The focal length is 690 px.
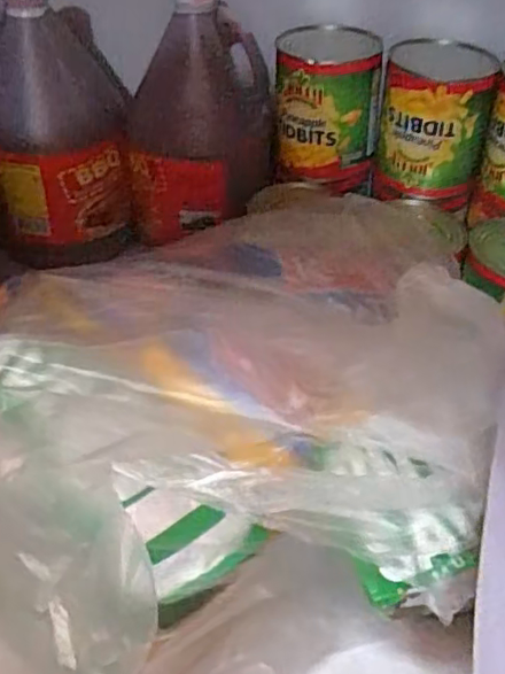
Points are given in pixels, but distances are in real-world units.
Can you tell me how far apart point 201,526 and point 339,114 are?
418mm

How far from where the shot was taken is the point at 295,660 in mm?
434

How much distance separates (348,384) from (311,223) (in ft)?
0.598

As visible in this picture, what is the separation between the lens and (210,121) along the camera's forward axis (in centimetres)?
64.5

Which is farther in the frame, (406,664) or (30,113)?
(30,113)

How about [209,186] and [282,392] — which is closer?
[282,392]

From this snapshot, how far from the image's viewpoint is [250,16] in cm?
73.9

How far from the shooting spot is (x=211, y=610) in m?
0.361

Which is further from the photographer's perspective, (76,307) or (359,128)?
(359,128)

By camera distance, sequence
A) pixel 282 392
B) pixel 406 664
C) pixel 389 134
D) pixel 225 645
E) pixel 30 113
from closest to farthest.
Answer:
pixel 282 392 < pixel 225 645 < pixel 406 664 < pixel 389 134 < pixel 30 113

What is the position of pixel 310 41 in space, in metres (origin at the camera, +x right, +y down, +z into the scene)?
(0.055, -0.281, 0.647)

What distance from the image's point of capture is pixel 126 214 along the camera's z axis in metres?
0.691

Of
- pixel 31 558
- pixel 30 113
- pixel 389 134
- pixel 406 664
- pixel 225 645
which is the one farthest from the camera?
pixel 30 113

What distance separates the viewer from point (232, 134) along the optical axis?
2.133 ft

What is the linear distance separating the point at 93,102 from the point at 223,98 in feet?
0.444

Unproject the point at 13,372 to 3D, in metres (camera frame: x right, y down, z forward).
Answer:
(-0.116, 0.017, 0.350)

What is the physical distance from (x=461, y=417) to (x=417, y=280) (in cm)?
7.8

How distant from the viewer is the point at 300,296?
17.12 inches

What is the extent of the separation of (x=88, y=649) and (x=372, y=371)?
18.1 cm

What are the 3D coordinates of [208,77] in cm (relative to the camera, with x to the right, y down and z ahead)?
(-4.0, -23.7, 62.7)

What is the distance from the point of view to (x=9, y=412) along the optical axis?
1.071 feet

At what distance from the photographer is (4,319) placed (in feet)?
1.214

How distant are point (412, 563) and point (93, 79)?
53.6cm
